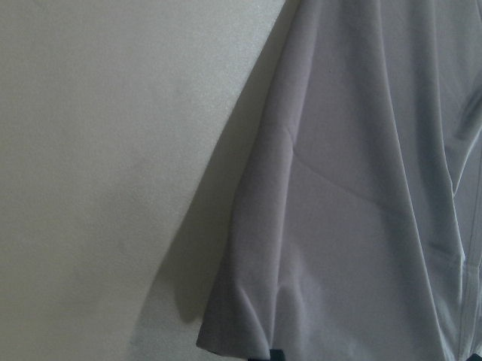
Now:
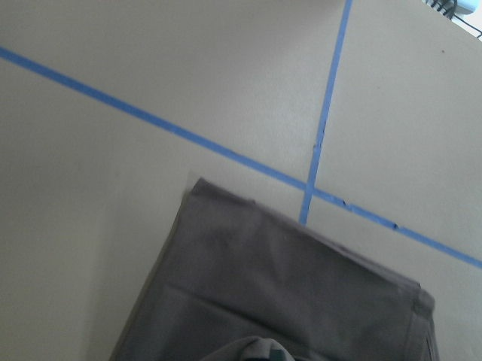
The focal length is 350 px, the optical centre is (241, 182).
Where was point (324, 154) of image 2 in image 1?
out of view
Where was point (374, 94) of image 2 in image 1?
out of view
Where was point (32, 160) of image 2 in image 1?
out of view
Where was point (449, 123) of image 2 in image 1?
out of view
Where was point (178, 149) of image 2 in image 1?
out of view
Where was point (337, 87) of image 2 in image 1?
out of view
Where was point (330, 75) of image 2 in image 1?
out of view
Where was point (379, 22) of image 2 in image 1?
out of view
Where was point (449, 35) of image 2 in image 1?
out of view
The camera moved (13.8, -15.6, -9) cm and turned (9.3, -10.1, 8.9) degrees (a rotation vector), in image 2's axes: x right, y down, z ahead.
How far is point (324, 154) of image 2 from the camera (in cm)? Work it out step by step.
Same point in image 1: out of view, so can't triangulate
Estimated depth ~ 42.5 cm
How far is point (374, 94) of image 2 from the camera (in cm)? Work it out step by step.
Same point in image 1: out of view, so can't triangulate
Estimated depth ~ 48.5 cm
